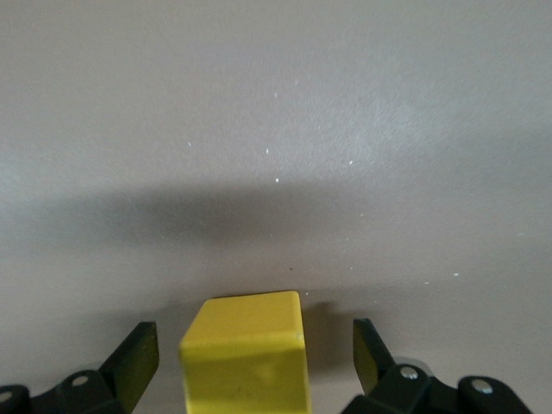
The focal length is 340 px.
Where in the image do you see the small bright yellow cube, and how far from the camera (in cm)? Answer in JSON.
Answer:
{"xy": [245, 354], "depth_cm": 13.2}

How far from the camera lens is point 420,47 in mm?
168

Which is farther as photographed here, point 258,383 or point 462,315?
point 462,315

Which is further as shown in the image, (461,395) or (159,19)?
(159,19)

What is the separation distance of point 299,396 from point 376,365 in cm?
3.8

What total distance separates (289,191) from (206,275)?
6.4 centimetres

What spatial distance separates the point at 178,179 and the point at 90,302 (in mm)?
86

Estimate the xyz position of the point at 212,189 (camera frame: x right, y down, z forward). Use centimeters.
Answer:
(-3.5, -1.0, 17.7)

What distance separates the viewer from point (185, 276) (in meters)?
0.182

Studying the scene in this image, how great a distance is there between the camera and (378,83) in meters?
0.170

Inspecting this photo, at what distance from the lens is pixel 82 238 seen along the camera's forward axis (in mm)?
181

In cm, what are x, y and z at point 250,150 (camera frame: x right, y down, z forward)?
(-1.4, -3.0, 17.5)

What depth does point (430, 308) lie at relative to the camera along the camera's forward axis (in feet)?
0.595

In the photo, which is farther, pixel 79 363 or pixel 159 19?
pixel 79 363

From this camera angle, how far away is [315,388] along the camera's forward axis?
0.188 meters

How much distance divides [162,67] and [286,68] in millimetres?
64

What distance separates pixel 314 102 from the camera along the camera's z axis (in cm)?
17.1

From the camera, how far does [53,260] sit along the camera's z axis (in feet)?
0.600
